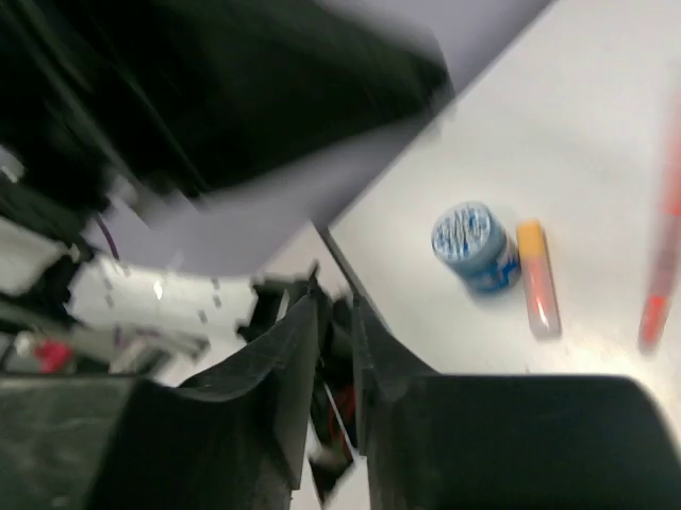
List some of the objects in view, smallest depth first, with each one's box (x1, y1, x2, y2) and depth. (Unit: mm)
orange capped tube: [517, 220, 561, 339], 365 mm
blue round container: [431, 203, 520, 292], 385 mm

